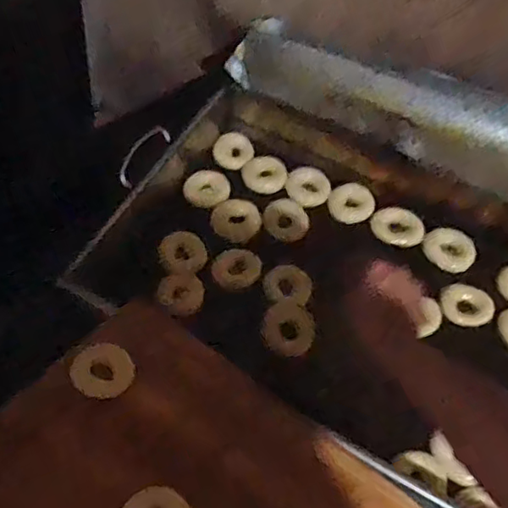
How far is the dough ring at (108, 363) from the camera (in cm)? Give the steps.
Edge pixels: (69, 371), (135, 371)
Actual size ≈ 7.7 cm
Size in the image = 135 - 69 = 66 px
Focal length ≈ 570 px
Depth = focal length * actual size / size in the image = 570 * 7.7 / 66 = 66.5 cm
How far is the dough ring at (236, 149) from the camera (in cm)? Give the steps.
Edge pixels: (212, 151), (254, 151)
Actual size ≈ 7.6 cm
Size in the image = 254 - 212 = 42 px
Depth = focal length * actual size / size in the image = 570 * 7.6 / 42 = 103.1 cm
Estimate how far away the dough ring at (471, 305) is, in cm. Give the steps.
Edge pixels: (440, 304), (494, 304)
Actual size ≈ 8.5 cm
Size in the image = 494 - 440 = 54 px
Depth = focal length * actual size / size in the image = 570 * 8.5 / 54 = 89.7 cm
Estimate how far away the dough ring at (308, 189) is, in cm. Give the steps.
Edge pixels: (285, 187), (331, 187)
Actual size ≈ 7.9 cm
Size in the image = 331 - 285 = 46 px
Depth = focal length * actual size / size in the image = 570 * 7.9 / 46 = 97.9 cm
